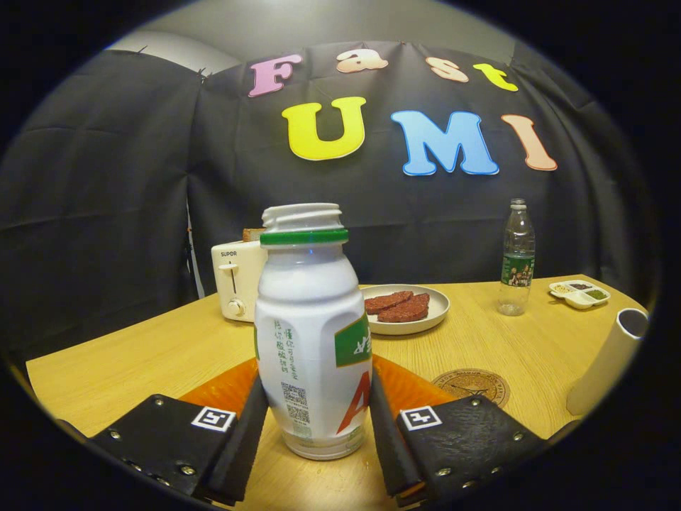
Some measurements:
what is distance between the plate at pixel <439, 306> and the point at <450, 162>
576 millimeters

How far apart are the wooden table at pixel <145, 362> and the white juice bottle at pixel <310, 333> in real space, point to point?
307 millimeters

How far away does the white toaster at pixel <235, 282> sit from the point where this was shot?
343 millimeters

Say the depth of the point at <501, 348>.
224 millimeters

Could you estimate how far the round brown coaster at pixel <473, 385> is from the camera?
159 millimeters

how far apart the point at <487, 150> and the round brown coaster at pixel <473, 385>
809 millimeters

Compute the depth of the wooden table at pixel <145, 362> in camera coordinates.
198 millimeters

